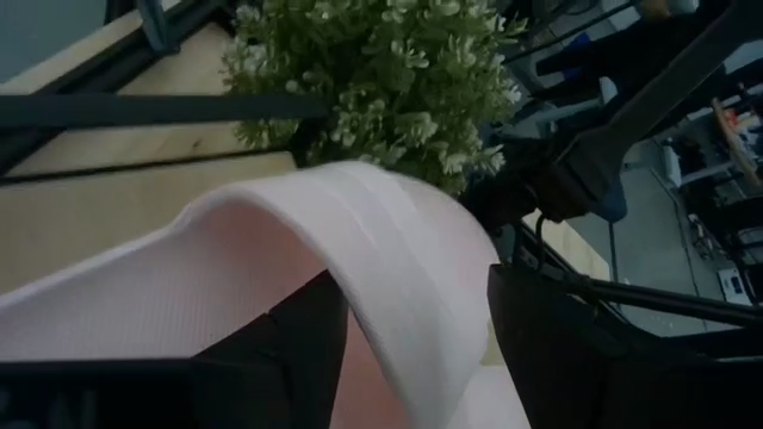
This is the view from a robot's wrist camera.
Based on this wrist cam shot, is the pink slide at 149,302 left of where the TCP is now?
yes
